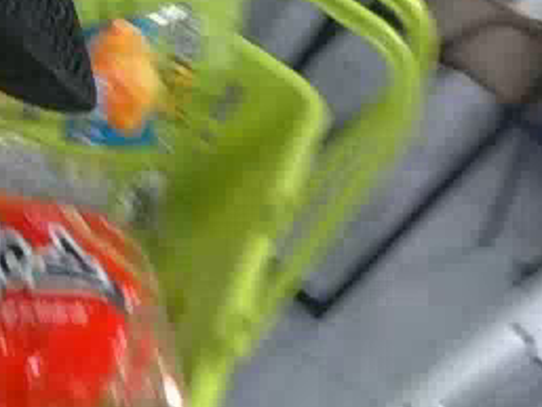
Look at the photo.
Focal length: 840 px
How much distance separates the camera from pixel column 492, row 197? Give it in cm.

227.4 cm

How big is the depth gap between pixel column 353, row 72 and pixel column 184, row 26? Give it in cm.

180.0 cm

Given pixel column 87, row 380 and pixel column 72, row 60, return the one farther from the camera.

pixel column 87, row 380

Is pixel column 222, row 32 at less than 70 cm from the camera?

yes

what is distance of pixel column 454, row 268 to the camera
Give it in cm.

201.9 cm

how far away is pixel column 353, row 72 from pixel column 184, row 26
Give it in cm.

183.6 cm

